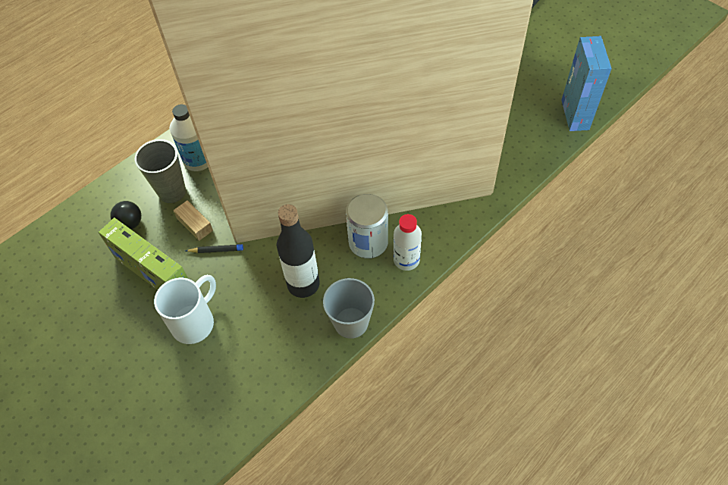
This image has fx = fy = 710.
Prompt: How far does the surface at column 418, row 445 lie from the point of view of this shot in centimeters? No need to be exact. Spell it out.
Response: one hundred ninety-eight centimetres

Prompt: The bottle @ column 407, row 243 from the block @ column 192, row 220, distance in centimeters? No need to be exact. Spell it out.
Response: forty-two centimetres

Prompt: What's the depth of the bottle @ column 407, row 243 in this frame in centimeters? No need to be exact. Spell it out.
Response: one hundred twenty-two centimetres

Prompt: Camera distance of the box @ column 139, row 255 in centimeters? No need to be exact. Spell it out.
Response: one hundred twenty-two centimetres

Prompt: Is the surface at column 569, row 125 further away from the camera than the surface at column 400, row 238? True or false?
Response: true

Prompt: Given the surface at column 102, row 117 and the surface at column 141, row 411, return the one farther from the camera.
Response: the surface at column 102, row 117

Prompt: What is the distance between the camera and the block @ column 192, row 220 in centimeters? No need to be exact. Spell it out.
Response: one hundred thirty-four centimetres

